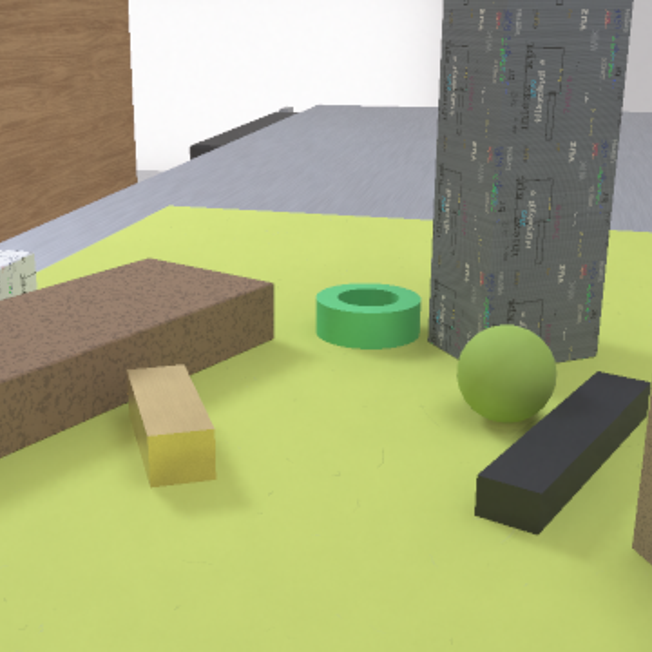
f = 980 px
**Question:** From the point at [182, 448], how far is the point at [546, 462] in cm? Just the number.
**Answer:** 12.6

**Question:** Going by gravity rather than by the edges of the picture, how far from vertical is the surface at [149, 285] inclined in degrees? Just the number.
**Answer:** 90

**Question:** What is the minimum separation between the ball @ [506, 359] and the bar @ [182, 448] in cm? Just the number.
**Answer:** 10.6

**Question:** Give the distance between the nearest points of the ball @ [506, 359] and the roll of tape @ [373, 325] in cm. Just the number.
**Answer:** 7.5

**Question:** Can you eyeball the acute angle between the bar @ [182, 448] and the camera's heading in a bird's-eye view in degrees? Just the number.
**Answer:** 17

